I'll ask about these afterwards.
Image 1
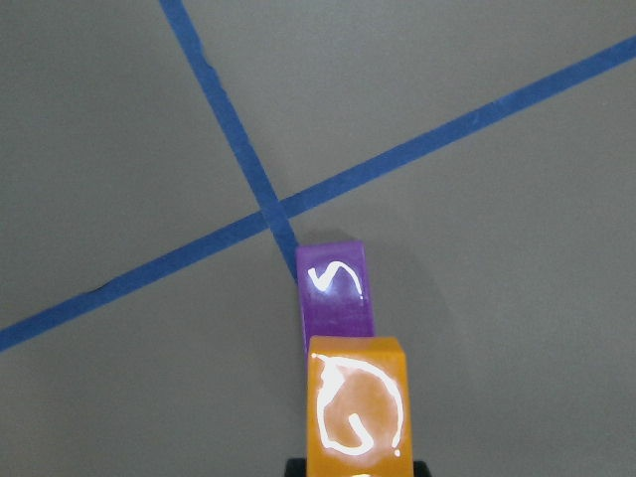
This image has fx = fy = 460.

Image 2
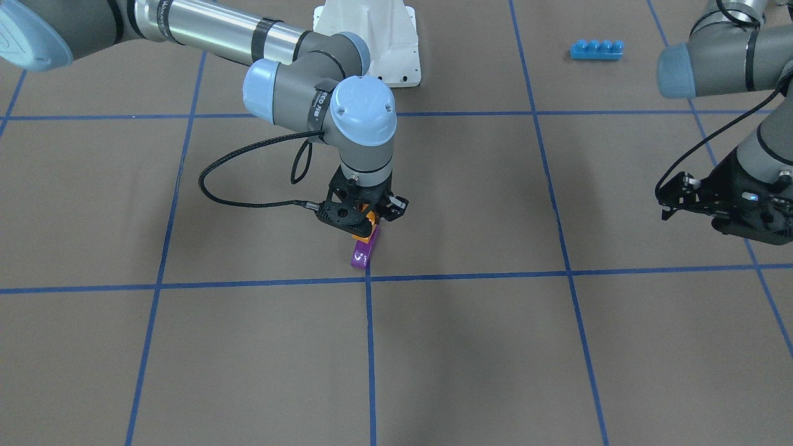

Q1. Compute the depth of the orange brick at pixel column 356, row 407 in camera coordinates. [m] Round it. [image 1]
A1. 0.14

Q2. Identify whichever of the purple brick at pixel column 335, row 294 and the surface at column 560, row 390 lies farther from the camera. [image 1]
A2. surface at column 560, row 390

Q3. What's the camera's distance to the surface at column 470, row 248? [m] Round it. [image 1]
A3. 0.23

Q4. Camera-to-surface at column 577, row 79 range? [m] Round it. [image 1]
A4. 0.22

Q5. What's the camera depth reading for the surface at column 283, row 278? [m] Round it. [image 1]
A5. 0.23

